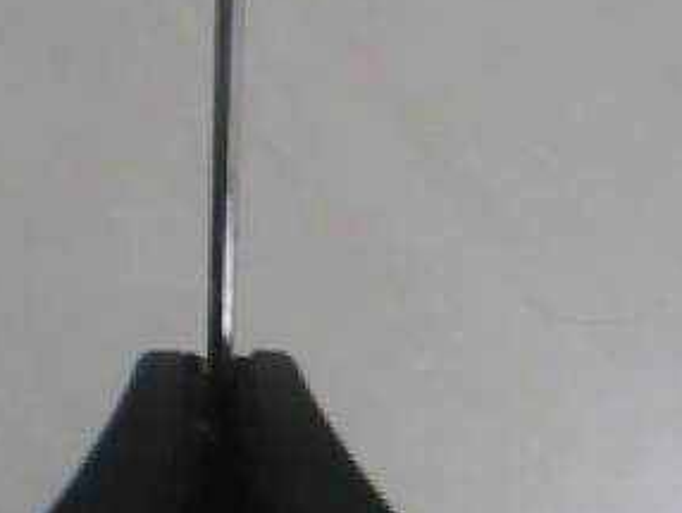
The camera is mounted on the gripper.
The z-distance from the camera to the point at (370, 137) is 29.3 centimeters.
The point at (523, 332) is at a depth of 31.7 centimeters.
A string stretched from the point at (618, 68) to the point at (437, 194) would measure 5.6 centimeters.
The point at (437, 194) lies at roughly 30.1 centimeters from the camera.
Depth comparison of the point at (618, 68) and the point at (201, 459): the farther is the point at (618, 68).
